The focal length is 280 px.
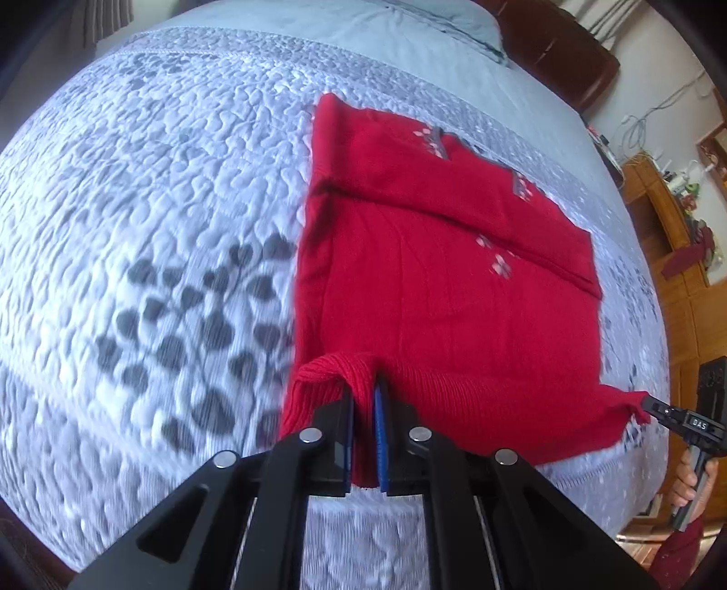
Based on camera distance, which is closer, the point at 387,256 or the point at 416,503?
the point at 416,503

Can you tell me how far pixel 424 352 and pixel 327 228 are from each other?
124mm

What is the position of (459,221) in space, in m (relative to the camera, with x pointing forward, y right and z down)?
(0.279, 0.104, -0.094)

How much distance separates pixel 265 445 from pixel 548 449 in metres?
0.23

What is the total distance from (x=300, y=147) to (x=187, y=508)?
297 mm

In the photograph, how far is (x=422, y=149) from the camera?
0.32 m

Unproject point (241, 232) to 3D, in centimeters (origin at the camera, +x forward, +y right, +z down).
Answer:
(19.4, -9.3, -5.9)

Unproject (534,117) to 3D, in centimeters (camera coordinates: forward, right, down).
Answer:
(57.4, 52.0, -58.1)

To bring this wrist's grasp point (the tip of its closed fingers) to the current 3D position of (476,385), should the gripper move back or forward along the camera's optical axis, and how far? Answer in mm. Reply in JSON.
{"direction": "forward", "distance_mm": 32}

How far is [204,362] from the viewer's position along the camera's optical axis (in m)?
0.15

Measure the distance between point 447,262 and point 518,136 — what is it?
19.15 inches

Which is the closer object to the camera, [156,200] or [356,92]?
[156,200]

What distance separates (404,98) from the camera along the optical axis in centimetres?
36.5

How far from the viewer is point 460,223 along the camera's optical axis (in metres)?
0.28

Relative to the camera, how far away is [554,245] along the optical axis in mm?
343

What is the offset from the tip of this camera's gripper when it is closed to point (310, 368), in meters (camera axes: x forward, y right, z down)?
(0.006, -0.026, -0.004)

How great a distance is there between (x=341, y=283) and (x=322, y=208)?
6.6cm

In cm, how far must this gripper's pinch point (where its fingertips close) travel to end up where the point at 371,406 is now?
2.5

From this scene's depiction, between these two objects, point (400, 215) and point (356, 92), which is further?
point (356, 92)

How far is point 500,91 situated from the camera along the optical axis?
555 millimetres

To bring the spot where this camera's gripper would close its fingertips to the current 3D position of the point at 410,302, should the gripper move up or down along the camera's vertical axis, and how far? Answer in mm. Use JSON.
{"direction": "up", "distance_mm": 40}

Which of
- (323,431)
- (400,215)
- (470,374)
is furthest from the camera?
(400,215)

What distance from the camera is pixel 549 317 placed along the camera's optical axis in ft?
0.94

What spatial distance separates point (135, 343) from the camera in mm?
135

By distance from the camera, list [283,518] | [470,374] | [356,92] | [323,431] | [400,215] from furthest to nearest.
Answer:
[356,92], [400,215], [470,374], [323,431], [283,518]

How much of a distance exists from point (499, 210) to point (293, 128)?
273 mm

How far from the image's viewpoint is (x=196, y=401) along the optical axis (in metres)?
0.14
